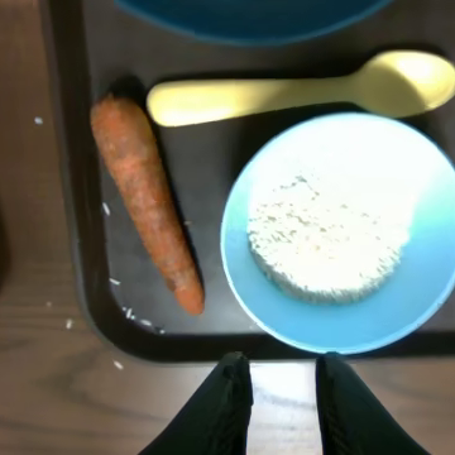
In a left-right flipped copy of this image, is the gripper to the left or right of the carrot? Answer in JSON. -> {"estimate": "left"}
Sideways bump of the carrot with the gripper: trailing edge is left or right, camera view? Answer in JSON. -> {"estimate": "right"}
